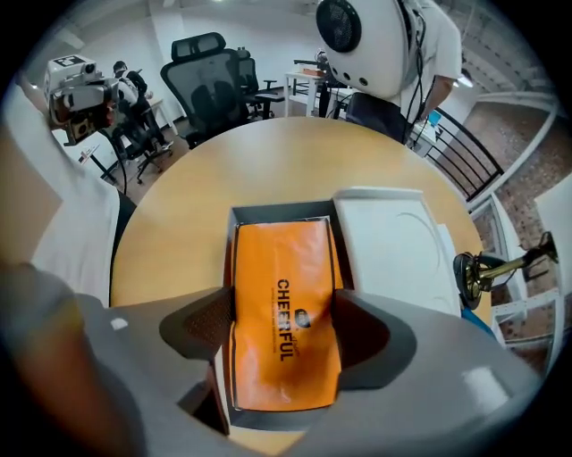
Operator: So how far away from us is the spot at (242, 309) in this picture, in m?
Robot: Somewhere near 0.112 meters.
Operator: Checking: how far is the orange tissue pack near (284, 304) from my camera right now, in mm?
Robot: It's roughly 114 millimeters from the lens.
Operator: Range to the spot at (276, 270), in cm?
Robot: Estimated at 12.2 centimeters.
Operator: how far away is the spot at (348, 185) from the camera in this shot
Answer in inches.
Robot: Roughly 11.3 inches.
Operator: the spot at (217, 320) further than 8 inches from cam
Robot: No
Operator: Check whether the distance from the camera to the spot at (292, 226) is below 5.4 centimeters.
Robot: No
